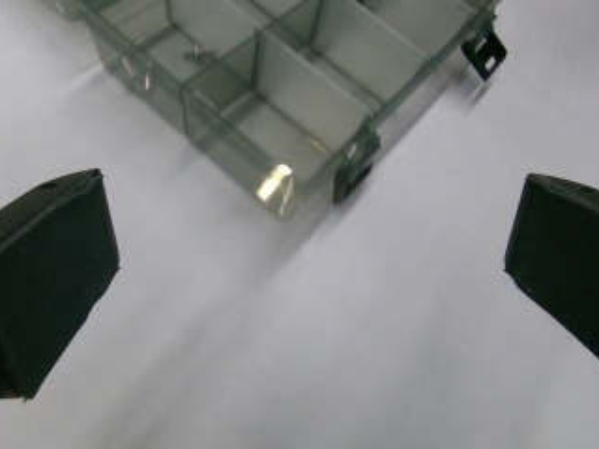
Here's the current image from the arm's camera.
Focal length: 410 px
<question>Which has the larger distance to the camera, pixel x=315, y=421 or the box at x=285, y=85?</question>
<answer>the box at x=285, y=85</answer>
<question>Of pixel x=581, y=302 and pixel x=362, y=206, which lies nearer to the camera?</question>
<answer>pixel x=581, y=302</answer>
<question>the depth at pixel x=197, y=352?</question>
<answer>about 0.163 metres</answer>
<question>Give me the depth of pixel x=160, y=43.</question>
<answer>about 0.216 metres</answer>
<question>Find out if pixel x=386, y=51 is farther than 0.1 metres from the camera</question>
<answer>yes</answer>
